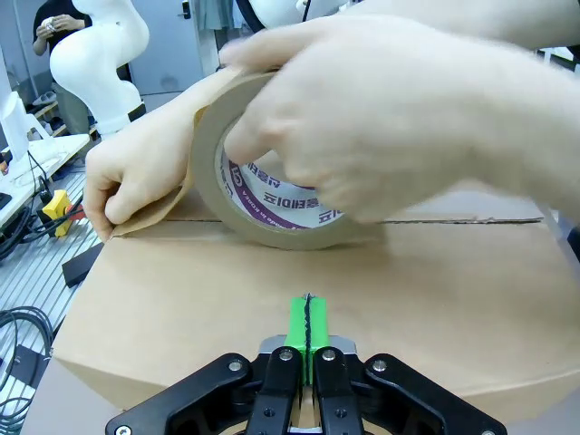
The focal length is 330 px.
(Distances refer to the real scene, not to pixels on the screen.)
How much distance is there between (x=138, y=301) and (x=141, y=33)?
64.6cm

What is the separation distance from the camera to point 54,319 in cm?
45.3

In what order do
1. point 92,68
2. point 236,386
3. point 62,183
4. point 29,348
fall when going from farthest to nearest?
point 62,183 > point 92,68 > point 29,348 > point 236,386

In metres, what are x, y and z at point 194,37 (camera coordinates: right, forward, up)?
(-1.097, 3.195, 2.128)

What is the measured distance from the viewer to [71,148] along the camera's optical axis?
0.824 metres

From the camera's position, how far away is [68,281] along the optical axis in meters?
0.503

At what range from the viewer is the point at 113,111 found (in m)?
0.558

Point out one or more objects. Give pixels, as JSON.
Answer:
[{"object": "tape roll", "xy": [272, 204]}]

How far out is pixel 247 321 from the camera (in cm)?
15.3

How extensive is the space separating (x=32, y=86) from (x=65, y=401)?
361.5 centimetres

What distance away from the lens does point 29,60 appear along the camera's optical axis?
2222mm

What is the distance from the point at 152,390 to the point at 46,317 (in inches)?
18.05

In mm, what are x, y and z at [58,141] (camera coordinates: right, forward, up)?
(-773, 872, 276)

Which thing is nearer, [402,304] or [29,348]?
[402,304]

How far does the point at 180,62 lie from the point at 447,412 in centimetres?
410.7

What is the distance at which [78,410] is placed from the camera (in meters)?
0.214

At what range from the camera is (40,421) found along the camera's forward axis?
0.648 feet

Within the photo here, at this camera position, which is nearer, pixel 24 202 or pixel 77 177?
pixel 24 202
